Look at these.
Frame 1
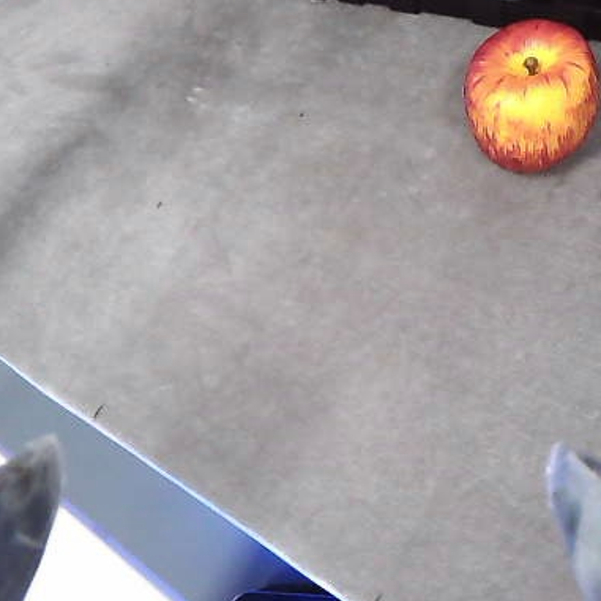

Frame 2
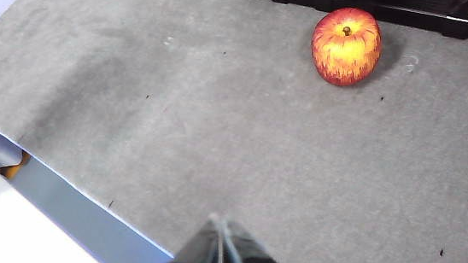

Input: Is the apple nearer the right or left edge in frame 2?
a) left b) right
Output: b
